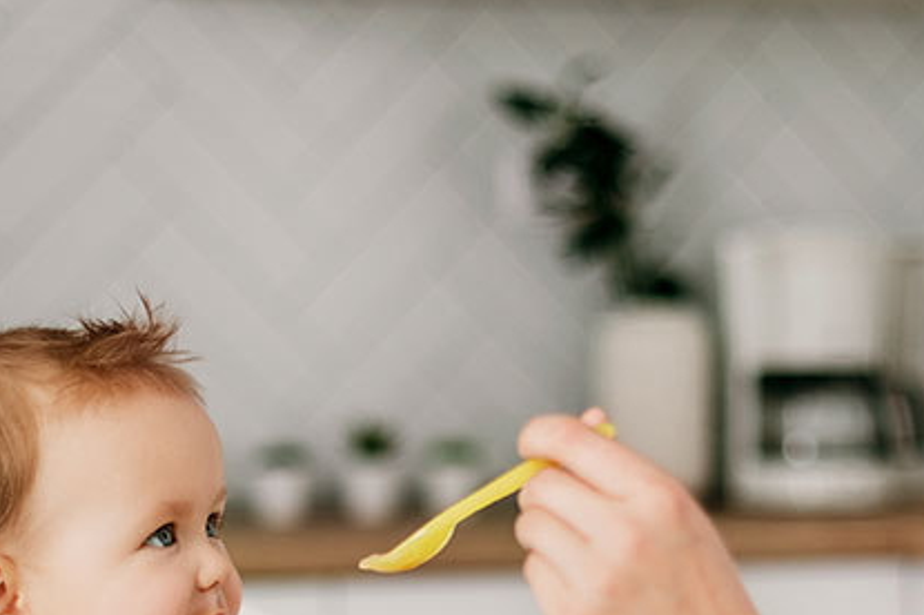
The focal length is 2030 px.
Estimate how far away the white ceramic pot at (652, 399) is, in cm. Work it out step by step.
Opposite edges: (691, 303), (691, 493)
Actual size ~ 26.1 cm
Apparent size = 493 - 303 = 190 px
Depth = focal length * actual size / apparent size = 2030 * 26.1 / 190 = 278.9 cm
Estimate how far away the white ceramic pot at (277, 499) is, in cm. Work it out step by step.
Opposite edges: (248, 498), (313, 498)
Actual size ~ 8.5 cm
Apparent size = 313 - 248 = 65 px
Depth = focal length * actual size / apparent size = 2030 * 8.5 / 65 = 265.5 cm
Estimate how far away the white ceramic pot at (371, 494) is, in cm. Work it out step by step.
Opposite edges: (338, 488), (405, 488)
Actual size ~ 8.9 cm
Apparent size = 405 - 338 = 67 px
Depth = focal length * actual size / apparent size = 2030 * 8.9 / 67 = 269.7 cm
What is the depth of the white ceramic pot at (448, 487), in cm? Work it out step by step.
Opposite edges: (421, 506), (481, 467)
Actual size ~ 9.5 cm
Apparent size = sqrt((481 - 421)**2 + (506 - 467)**2) = 72 px
Depth = focal length * actual size / apparent size = 2030 * 9.5 / 72 = 267.8 cm
